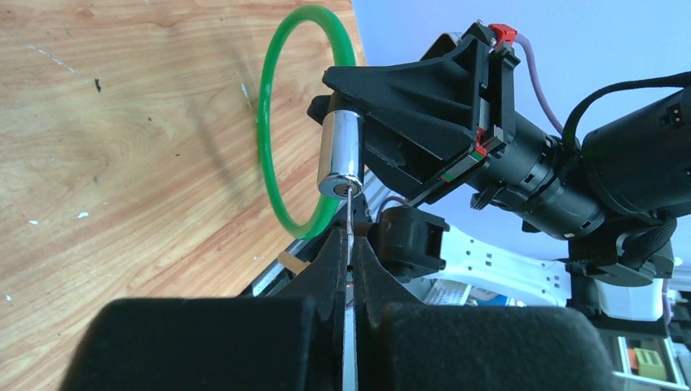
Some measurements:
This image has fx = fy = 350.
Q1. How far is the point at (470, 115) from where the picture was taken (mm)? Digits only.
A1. 186

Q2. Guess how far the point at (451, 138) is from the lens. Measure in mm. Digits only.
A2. 178

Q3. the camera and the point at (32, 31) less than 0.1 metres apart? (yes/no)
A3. no

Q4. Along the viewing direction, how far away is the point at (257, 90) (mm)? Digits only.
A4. 381

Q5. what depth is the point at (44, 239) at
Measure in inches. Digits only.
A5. 8.7

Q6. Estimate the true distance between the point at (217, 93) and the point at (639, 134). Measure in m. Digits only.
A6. 0.327

